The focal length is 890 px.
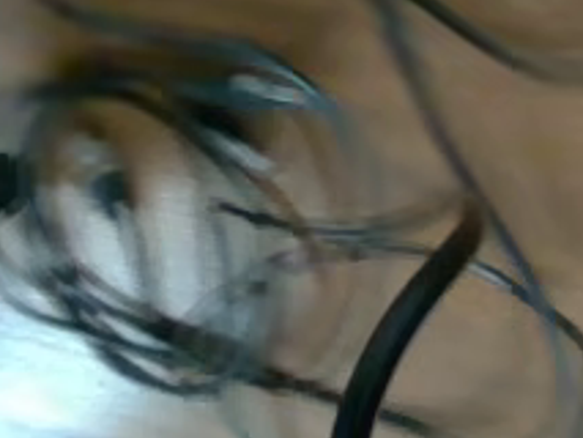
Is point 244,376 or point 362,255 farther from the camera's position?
point 244,376

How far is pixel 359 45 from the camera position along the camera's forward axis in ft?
0.914

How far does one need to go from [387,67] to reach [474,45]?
2.9cm

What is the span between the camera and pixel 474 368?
0.935ft

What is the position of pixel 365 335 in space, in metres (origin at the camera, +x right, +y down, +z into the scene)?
(0.026, 0.040, 0.302)

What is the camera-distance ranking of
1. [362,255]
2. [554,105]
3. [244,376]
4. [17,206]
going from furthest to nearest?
[17,206], [244,376], [362,255], [554,105]

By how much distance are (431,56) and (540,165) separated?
0.046 metres

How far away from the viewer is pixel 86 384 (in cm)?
37.5

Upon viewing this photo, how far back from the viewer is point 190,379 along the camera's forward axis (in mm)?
346

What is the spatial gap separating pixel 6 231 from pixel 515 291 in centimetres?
21.6

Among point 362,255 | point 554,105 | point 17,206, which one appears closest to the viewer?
point 554,105

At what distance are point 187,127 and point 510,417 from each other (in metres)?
0.149

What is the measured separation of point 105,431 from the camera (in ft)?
1.234

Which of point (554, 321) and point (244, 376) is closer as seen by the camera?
point (554, 321)

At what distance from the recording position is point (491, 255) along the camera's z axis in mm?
273

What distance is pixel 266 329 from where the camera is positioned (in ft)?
1.057

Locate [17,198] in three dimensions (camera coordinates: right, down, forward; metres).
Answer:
(-0.107, -0.008, 0.353)

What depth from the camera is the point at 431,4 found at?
264 mm

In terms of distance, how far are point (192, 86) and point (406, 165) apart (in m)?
0.083

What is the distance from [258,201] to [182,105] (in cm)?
4.4

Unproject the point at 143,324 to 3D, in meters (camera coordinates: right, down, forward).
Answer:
(-0.058, 0.042, 0.351)

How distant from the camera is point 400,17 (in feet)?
0.885

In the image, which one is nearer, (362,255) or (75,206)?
(362,255)
